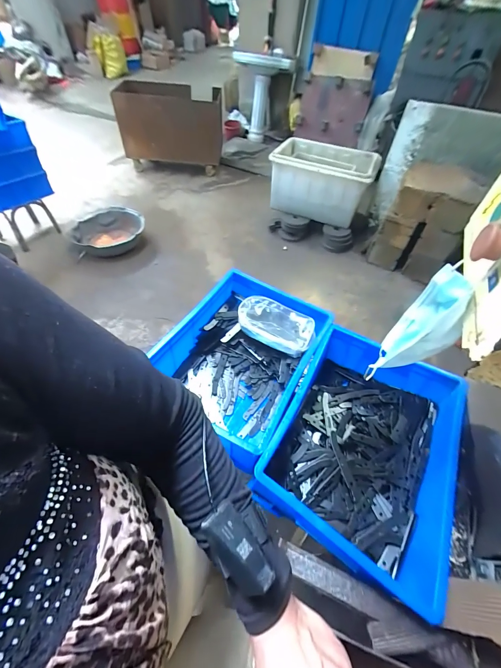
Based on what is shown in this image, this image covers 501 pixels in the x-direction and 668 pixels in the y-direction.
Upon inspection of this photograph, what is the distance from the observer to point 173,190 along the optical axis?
259.6 cm

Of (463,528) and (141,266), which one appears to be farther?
(141,266)

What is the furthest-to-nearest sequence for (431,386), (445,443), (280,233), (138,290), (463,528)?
1. (280,233)
2. (138,290)
3. (431,386)
4. (445,443)
5. (463,528)

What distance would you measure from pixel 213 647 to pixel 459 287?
2.029 feet

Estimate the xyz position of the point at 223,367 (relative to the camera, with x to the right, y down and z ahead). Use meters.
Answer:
(-0.069, 0.085, 0.715)

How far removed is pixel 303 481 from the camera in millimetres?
537

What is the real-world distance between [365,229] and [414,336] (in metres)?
2.124

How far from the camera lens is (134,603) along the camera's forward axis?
166mm

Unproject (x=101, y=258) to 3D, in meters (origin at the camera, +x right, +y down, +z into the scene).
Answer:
(-1.015, -0.514, 1.922)

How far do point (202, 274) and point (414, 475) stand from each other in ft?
5.813

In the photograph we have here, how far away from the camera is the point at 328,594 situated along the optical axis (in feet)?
1.407

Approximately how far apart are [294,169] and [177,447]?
6.525 ft

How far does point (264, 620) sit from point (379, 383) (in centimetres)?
54.1

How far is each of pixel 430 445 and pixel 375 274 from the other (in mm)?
1548

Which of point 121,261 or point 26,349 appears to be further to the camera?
point 121,261

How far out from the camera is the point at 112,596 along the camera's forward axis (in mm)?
156

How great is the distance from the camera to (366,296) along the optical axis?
1746mm

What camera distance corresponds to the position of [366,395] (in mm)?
661

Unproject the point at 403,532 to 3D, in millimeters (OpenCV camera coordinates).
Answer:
(265, 343, 489)

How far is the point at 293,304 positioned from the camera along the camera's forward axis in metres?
0.738

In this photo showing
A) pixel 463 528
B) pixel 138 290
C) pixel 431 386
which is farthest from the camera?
pixel 138 290

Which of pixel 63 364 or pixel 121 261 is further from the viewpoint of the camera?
pixel 121 261

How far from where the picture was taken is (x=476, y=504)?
0.497 m
